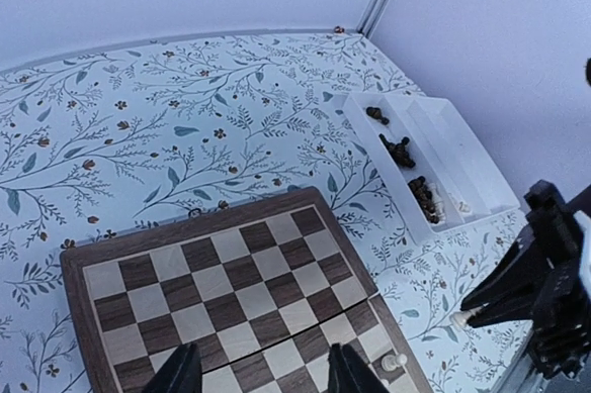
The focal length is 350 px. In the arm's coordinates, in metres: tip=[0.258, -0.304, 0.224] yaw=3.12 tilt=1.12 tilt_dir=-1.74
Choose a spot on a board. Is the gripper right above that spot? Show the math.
Board: at (259, 282)
Spot straight below the gripper: (195, 391)
Gap right in the image ~ 0.051 m
Gap up in the image ~ 0.103 m
Image right, in the arm's axes = (cos(yaw), sin(yaw)) = (cos(3.12), sin(3.12)) = (-1.000, 0.022)
Image up, in the arm's axes = (-sin(yaw), cos(yaw)) = (-0.022, -1.000)
Move = gap right * image right + gap up * image up = 0.051 * (-1.000, 0.022) + 0.103 * (-0.022, -1.000) = (-0.053, -0.102) m
New position = tip + move = (0.258, -0.304) + (-0.053, -0.102) = (0.205, -0.406) m
Length of the move = sqrt((-0.053)**2 + (-0.102)**2) = 0.115 m
Lined up (within 0.02 m)? 0.115 >= 0.02, so no
